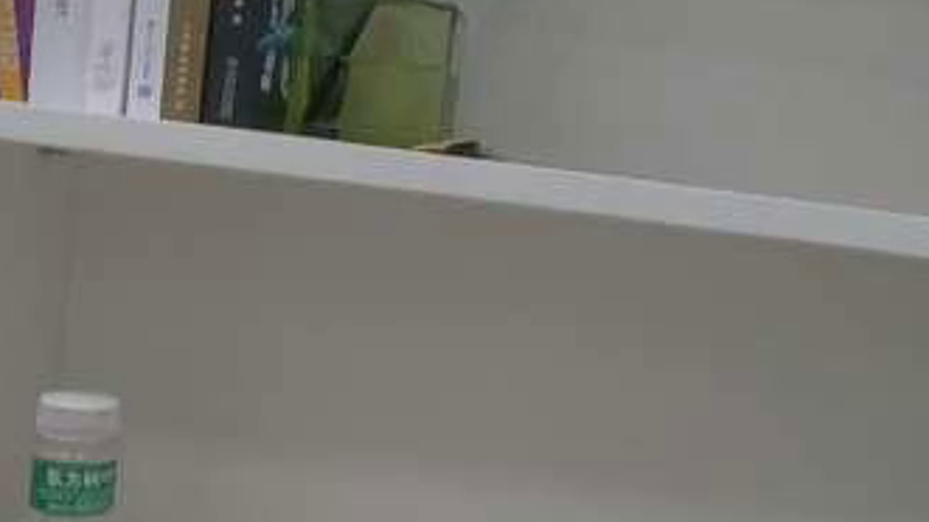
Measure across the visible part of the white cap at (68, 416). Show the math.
True size ≈ 3.9 cm
Edges: (37, 416), (119, 416)
Apparent size = 119 − 37 = 82 px
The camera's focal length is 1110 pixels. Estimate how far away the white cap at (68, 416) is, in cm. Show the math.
Distance from the camera = focal length × true size / apparent size = 1110 × 3.9 / 82 = 52.8 cm
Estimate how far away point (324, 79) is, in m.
0.623
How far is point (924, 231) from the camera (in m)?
0.508
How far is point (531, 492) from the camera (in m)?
0.773
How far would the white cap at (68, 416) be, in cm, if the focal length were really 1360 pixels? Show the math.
Distance from the camera = focal length × true size / apparent size = 1360 × 3.9 / 82 = 64.7 cm
